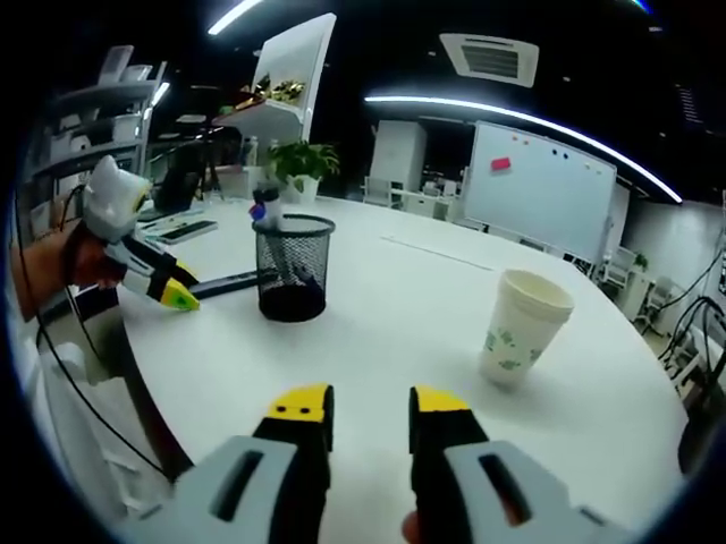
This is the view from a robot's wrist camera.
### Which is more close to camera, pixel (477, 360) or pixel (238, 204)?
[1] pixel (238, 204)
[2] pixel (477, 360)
[2] pixel (477, 360)

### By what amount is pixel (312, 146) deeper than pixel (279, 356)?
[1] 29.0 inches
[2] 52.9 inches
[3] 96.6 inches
[1] 29.0 inches

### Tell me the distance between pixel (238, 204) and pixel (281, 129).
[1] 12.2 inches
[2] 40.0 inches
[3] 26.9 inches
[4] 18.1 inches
[3] 26.9 inches

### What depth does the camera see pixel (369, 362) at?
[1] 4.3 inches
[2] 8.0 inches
[2] 8.0 inches

